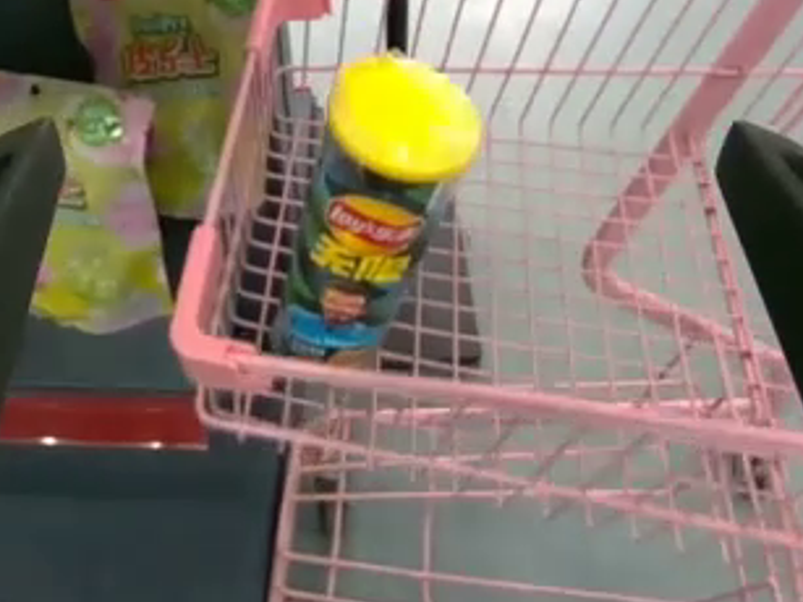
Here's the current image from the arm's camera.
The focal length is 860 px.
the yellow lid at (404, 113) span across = 6.8 cm
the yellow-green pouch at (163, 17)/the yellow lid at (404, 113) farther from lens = the yellow-green pouch
